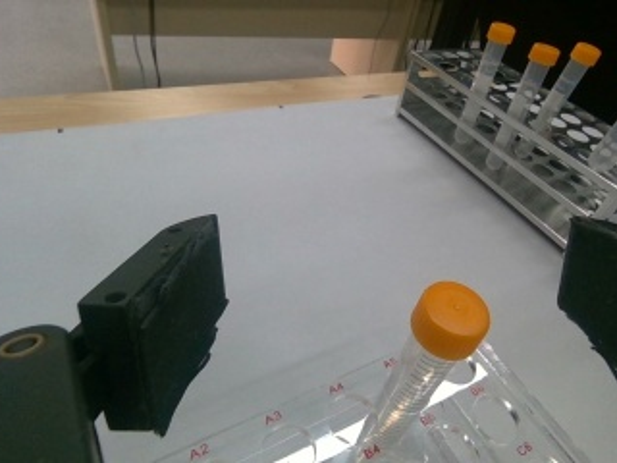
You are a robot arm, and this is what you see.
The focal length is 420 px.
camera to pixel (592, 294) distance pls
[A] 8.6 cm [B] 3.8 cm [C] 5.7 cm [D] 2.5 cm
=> [A]
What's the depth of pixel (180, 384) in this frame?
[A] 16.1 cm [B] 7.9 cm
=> [B]
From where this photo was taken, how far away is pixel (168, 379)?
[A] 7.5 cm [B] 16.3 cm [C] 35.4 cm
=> [A]
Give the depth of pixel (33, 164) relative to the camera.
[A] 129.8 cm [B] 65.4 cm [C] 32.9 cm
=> [C]
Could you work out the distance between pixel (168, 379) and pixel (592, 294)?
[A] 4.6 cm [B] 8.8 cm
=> [B]
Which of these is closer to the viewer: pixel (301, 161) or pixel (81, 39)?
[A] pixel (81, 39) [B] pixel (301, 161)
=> [B]
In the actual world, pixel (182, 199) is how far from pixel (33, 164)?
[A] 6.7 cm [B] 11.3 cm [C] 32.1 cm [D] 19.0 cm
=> [B]
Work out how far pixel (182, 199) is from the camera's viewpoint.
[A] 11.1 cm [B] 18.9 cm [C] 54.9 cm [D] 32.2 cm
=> [D]
